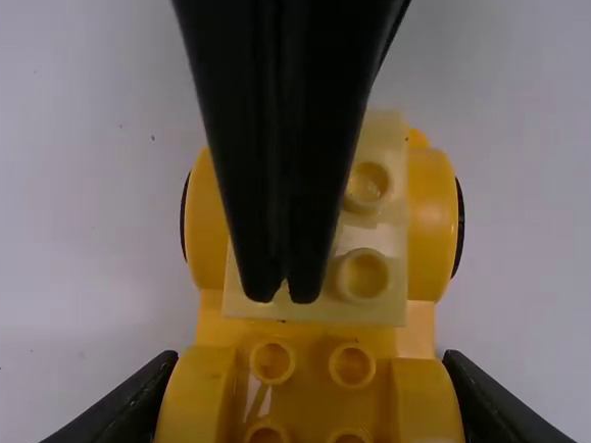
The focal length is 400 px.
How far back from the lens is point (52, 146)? 0.121 m or so.
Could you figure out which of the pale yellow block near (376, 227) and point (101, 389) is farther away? Point (101, 389) is farther.
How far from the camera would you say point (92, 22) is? 0.131 m.
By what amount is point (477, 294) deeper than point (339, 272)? By about 0.034 m.
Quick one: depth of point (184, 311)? 0.106 m from the camera.
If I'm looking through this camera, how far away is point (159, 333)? Maybe 0.105 m.
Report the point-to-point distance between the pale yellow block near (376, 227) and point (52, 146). Looks like 0.103 m.
